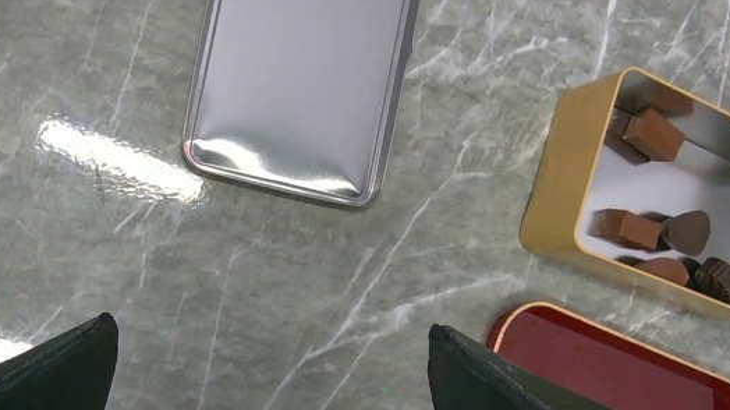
If this photo were cropped to just its right half, would most of the chocolate near (651, 133) survive the crop?
[A] no
[B] yes
-> B
For someone being photographed and looking back at this camera, is the red tray near (605, 366) on their right or left?
[A] right
[B] left
-> B
